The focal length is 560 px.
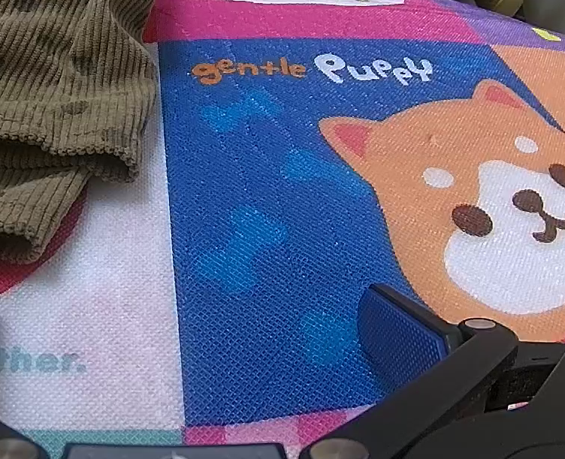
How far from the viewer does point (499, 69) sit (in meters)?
0.287

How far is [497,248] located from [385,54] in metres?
0.134

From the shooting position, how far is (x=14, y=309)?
5.75 inches

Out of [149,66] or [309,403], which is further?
[149,66]

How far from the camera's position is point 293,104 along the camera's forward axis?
0.236m

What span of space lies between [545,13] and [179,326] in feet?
3.599

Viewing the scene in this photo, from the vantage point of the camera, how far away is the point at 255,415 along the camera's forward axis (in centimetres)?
13.7

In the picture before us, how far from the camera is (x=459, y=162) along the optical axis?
0.730ft

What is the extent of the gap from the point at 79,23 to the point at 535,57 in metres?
0.261

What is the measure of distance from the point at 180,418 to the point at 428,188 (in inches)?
4.94

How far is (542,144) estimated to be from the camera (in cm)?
24.0

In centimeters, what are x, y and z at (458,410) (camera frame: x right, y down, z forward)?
(2.5, 2.6, 7.4)

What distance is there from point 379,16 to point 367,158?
137 mm

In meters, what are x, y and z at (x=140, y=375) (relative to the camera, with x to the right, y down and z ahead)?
(-0.035, 0.039, 0.140)

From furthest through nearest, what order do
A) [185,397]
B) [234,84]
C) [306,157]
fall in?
[234,84] → [306,157] → [185,397]

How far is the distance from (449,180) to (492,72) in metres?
0.107

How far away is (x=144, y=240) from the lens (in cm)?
17.2

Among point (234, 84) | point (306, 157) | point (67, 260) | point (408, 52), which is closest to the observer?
point (67, 260)

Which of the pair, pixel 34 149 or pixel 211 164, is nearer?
pixel 34 149

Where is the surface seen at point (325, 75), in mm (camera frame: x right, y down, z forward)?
(21, -71, 256)

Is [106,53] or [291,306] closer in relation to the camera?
[291,306]

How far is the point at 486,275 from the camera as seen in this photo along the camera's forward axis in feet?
0.592

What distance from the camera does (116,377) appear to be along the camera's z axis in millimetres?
138
